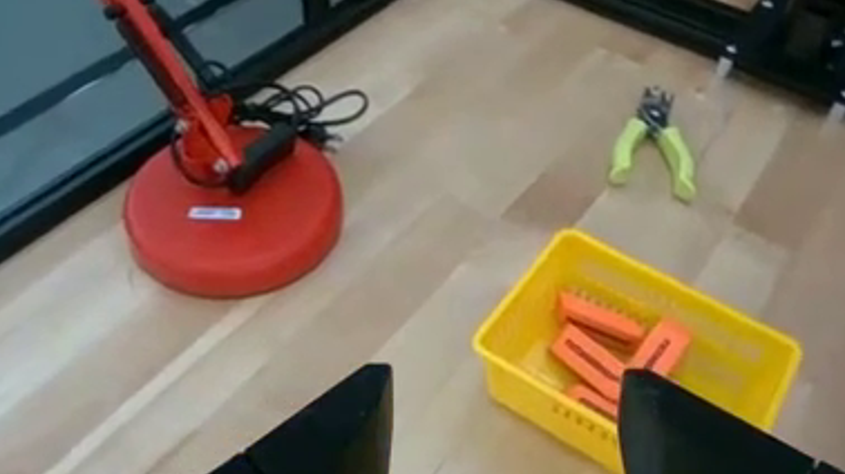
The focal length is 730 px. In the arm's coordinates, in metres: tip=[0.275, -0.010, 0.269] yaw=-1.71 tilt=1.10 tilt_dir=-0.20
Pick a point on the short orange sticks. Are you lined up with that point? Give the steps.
Short orange sticks: at (615, 340)
Spot straight below the gripper: below the picture
Gap right in the picture ≈ 0.131 m
Gap up in the picture ≈ 0.217 m
Picture right, in the arm's axes = (cos(yaw), sin(yaw)) = (cos(-1.71), sin(-1.71)) = (-0.139, -0.990)
Picture up, in the arm's axes = (-sin(yaw), cos(yaw)) = (0.990, -0.139)
Move = gap right × picture right + gap up × picture up = 0.131 × (-0.139, -0.990) + 0.217 × (0.990, -0.139) = (0.197, -0.160) m
New position = tip + move = (0.275, -0.010) + (0.197, -0.160) = (0.472, -0.170) m
Length of the move = √(0.197² + (-0.160)²) = 0.254 m
Lined up (within 0.02 m)? 0.254 ≥ 0.02, so no
